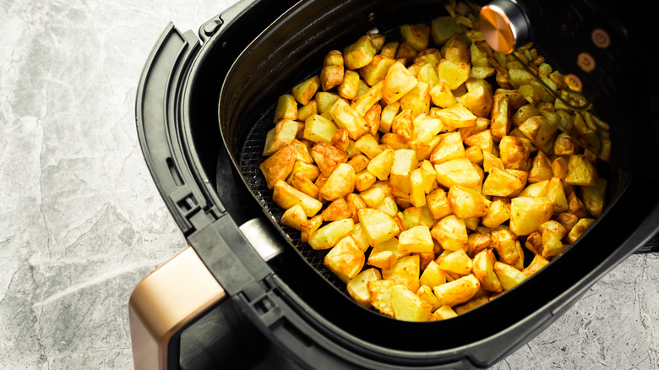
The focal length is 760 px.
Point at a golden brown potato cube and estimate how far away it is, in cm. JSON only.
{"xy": [294, 198], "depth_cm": 45.6}
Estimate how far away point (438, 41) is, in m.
0.499
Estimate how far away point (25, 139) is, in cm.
60.4
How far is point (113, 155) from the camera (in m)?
0.600
